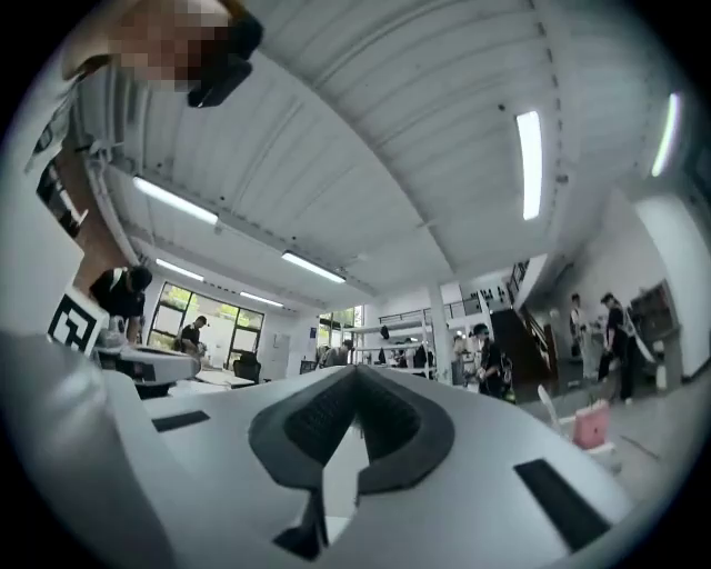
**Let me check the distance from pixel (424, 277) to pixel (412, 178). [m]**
roughly 2.27 m

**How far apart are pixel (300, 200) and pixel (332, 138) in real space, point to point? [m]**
roughly 0.89 m

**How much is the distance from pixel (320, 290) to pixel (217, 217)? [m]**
roughly 3.19 m

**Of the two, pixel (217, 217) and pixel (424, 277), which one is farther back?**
pixel (424, 277)

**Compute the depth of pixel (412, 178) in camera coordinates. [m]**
roughly 1.64 m

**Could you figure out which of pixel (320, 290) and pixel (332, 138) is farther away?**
pixel (320, 290)

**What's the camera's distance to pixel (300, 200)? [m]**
roughly 1.95 m

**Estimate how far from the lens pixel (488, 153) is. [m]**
roughly 1.22 m

